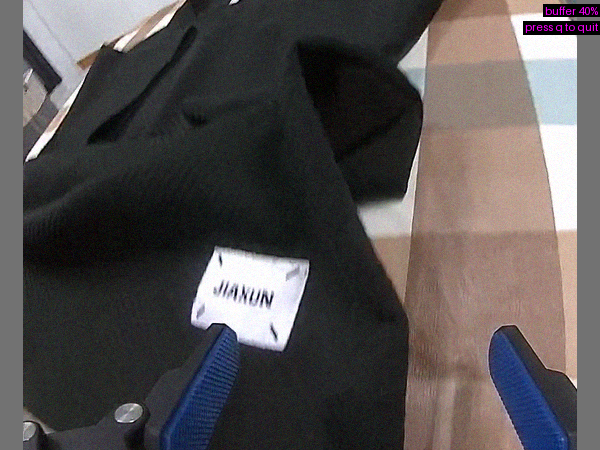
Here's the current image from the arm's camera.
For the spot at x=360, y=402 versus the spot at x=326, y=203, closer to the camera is the spot at x=360, y=402.
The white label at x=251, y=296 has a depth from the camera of 20 cm.
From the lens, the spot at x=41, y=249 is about 27 cm away.
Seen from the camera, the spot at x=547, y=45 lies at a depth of 23 cm.
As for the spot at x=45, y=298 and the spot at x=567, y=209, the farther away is the spot at x=45, y=298.
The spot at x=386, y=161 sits 20 cm from the camera.
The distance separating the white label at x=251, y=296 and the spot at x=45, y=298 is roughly 20 cm.
